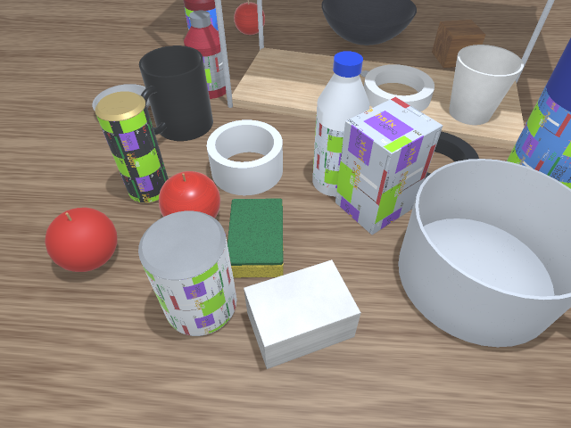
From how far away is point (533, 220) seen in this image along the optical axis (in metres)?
0.460

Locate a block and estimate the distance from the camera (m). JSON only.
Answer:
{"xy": [301, 313], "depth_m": 0.374}

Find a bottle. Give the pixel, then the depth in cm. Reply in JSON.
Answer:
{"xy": [209, 49], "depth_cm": 62.8}

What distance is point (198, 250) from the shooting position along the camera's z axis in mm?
347

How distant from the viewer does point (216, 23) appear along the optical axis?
0.755m

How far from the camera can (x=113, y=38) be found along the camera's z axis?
0.832m

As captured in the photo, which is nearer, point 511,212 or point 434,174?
point 434,174

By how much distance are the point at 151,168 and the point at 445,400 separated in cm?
39.4

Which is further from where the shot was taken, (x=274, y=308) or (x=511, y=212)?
(x=511, y=212)

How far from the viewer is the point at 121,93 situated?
460 mm

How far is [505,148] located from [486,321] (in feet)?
1.077

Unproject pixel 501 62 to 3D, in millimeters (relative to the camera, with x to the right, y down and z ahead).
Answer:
(310, -217, 596)

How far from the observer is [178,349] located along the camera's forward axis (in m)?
0.404

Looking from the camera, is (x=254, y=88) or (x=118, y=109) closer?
(x=118, y=109)

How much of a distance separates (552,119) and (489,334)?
0.731 ft

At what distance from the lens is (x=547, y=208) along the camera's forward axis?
440mm

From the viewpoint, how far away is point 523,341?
0.400 metres

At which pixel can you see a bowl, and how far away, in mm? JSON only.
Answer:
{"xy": [368, 17], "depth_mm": 863}

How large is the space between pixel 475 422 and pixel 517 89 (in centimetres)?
56.8

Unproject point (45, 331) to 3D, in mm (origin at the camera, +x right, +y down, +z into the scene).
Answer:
(-241, 118, 417)
